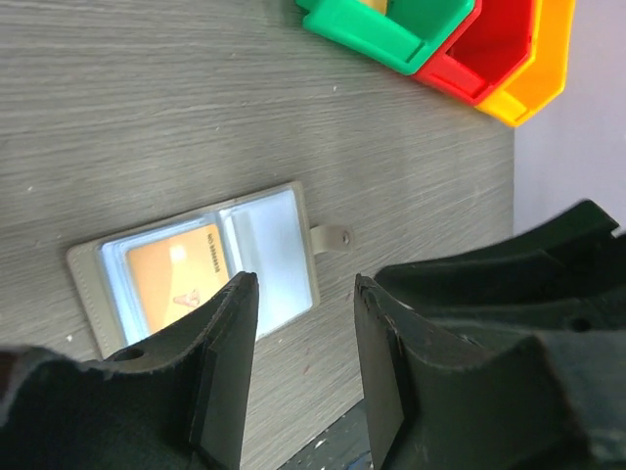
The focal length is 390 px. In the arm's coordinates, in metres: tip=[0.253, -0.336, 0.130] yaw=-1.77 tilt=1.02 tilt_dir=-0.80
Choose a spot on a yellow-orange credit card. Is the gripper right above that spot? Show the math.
Yellow-orange credit card: pixel (179, 271)
Where the gripper would land: (187, 256)
Gap right in the image ≈ -0.004 m
Gap up in the image ≈ -0.009 m
Image right, in the arm's axes = (cos(yaw), sin(yaw)) = (cos(-1.77), sin(-1.77)) = (-0.198, -0.980)
Image up, in the arm's axes = (-sin(yaw), cos(yaw)) = (0.980, -0.198)
Move = gap right × image right + gap up × image up = -0.004 × (-0.198, -0.980) + (-0.009) × (0.980, -0.198) = (-0.008, 0.006) m
Target = tip + move = (0.253, -0.336) + (-0.008, 0.006) = (0.245, -0.330) m
Distance to move = √((-0.008)² + 0.006²) = 0.010 m
Lined up (within 0.02 m)? 0.010 < 0.02, so yes
